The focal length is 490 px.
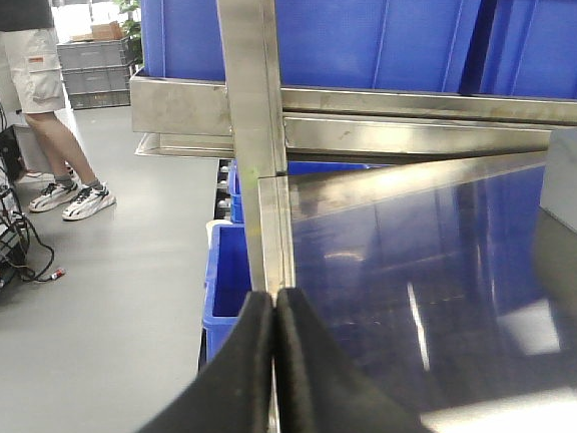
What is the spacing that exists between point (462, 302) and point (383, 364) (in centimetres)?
9.6

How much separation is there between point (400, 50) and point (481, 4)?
0.13 metres

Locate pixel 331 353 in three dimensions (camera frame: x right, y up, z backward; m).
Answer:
(0.008, -0.024, -0.090)

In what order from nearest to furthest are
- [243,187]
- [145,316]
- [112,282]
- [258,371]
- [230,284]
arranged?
[258,371], [243,187], [230,284], [145,316], [112,282]

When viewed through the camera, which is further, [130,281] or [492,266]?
[130,281]

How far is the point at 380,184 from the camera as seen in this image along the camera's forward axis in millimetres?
584

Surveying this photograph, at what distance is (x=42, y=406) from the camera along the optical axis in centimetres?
137.3

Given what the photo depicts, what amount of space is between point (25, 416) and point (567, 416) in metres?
1.43

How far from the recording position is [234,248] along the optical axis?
1163 millimetres

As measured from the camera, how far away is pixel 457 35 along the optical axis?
672 millimetres

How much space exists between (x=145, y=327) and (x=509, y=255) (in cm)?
142.1

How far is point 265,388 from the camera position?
0.08 metres

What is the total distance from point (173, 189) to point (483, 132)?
2.14 metres

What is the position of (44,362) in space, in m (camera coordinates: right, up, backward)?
(-0.743, -0.444, -1.526)

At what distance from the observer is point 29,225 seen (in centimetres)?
206.2

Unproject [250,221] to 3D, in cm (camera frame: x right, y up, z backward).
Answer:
(-4.8, -0.6, -63.3)

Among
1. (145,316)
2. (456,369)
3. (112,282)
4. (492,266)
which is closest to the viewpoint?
(456,369)

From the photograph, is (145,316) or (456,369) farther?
(145,316)

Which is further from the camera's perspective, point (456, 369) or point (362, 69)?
point (362, 69)

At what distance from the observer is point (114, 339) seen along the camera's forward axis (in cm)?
160.4

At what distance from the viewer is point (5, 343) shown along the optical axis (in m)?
1.61

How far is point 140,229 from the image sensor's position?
2253 mm

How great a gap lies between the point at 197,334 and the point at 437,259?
1.29 metres
